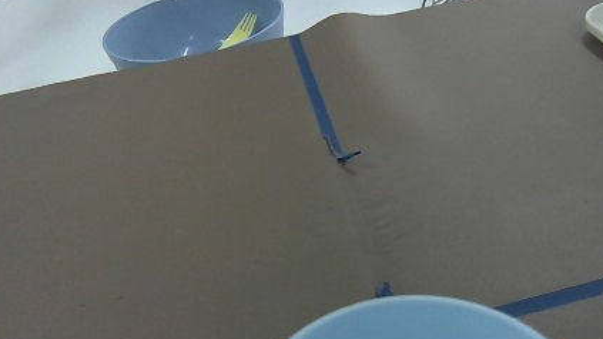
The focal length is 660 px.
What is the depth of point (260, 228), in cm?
41.5
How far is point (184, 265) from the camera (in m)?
0.395
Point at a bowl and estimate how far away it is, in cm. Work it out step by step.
Pixel: (186, 24)
Opposite edges: (102, 42), (281, 4)
Apparent size = sqrt((281 - 102)**2 + (42 - 4)**2) = 183 px
Physical size ~ 19.7 cm
Distance from the camera = focal length * physical size / apparent size = 660 * 19.7 / 183 = 71.0 cm
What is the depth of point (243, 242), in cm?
40.5
